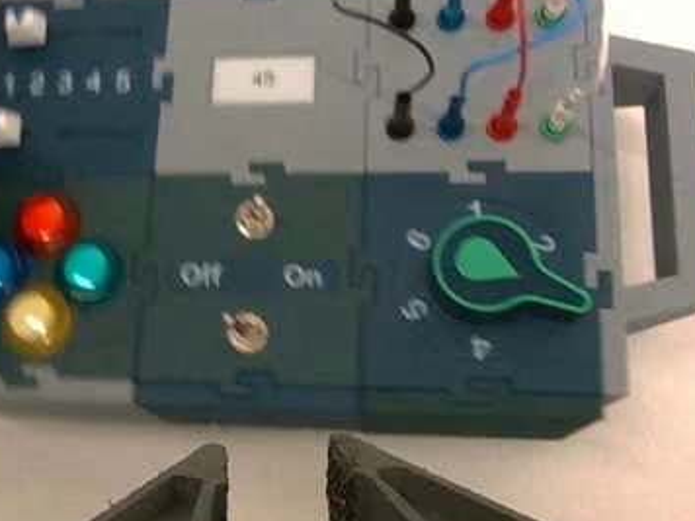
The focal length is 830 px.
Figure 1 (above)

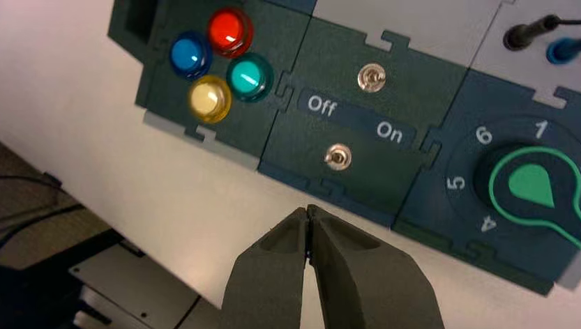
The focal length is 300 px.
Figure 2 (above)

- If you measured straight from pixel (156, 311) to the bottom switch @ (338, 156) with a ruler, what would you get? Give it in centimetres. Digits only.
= 48.8
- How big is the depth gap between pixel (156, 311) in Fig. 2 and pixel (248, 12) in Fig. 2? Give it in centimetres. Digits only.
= 31.3
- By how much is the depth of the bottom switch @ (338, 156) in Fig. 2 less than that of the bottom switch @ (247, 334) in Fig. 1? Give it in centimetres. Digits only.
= 16.8
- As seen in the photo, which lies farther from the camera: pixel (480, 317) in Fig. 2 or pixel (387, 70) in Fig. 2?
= pixel (480, 317) in Fig. 2
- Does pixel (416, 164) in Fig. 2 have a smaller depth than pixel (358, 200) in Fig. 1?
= Yes
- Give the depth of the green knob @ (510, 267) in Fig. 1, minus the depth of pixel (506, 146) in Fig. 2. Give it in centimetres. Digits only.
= 19.2
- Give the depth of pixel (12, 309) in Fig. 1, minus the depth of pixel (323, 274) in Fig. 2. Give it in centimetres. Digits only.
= 25.4
